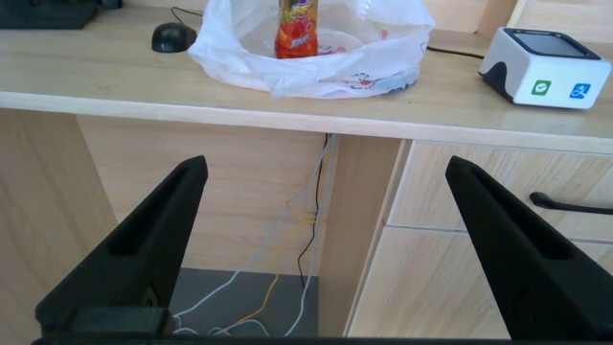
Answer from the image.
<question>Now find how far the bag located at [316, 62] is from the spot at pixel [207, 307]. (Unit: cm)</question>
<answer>106.0</answer>
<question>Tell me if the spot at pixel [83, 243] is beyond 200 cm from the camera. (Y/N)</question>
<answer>N</answer>
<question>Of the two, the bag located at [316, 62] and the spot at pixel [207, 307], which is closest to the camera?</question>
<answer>bag located at [316, 62]</answer>
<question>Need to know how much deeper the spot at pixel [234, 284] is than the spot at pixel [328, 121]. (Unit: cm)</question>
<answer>83.9</answer>
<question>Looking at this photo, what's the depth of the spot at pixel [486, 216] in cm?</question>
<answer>10.5</answer>
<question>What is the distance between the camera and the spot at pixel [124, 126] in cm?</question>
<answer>86.1</answer>
